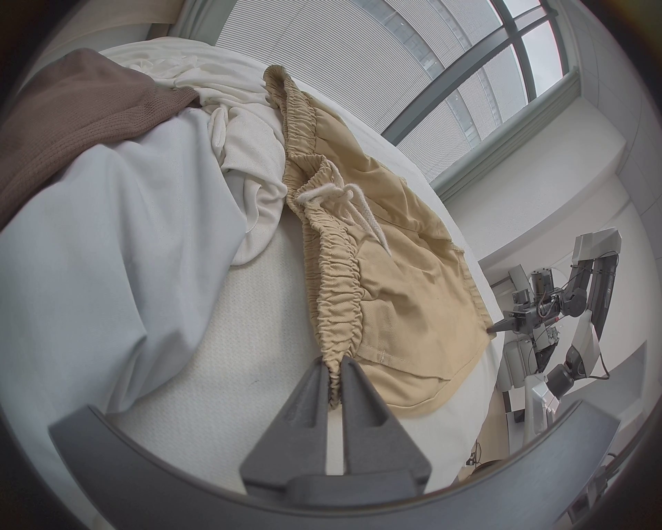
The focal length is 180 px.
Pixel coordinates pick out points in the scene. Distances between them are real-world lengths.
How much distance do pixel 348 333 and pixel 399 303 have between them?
56 millimetres

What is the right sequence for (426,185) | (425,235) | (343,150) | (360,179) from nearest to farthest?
1. (343,150)
2. (360,179)
3. (425,235)
4. (426,185)

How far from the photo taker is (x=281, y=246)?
0.427ft

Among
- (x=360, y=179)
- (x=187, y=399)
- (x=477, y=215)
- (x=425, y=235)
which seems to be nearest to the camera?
(x=187, y=399)

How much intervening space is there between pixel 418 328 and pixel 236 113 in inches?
9.24

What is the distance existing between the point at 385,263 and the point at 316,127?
13.7 centimetres

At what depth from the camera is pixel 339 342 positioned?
0.086 meters

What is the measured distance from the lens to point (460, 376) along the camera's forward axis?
176 mm

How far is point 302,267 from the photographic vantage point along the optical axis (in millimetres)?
133

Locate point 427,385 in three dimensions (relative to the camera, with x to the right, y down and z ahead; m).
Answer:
(0.084, 0.105, 0.127)

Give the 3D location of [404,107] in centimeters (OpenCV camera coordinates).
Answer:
(56.0, -119.9, 102.0)

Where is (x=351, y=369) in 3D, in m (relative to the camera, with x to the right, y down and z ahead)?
(0.010, 0.047, 0.075)

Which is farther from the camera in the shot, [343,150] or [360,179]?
[360,179]

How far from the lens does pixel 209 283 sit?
75 mm

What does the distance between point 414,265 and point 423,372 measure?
0.477 ft

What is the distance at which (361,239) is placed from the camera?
0.128 metres

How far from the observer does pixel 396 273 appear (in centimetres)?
13.3

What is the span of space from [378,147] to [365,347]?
0.677 metres

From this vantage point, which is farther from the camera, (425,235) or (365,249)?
(425,235)

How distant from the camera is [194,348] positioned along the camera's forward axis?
0.202ft

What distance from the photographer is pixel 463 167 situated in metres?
1.336

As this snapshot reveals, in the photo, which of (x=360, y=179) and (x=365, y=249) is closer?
(x=365, y=249)

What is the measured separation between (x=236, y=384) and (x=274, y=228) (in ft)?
0.323
